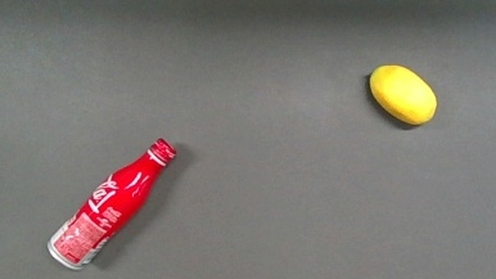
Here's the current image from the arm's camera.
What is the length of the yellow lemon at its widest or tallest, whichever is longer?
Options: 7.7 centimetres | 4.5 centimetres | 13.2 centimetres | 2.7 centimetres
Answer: 7.7 centimetres
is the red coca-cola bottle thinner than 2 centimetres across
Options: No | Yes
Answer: No
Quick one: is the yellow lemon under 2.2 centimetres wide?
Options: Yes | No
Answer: No
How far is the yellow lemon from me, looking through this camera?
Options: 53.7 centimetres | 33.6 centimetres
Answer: 53.7 centimetres
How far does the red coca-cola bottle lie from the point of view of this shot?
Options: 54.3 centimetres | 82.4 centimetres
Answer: 54.3 centimetres
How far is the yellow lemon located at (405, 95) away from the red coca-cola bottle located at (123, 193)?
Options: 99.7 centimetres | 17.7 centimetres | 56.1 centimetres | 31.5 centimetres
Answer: 31.5 centimetres
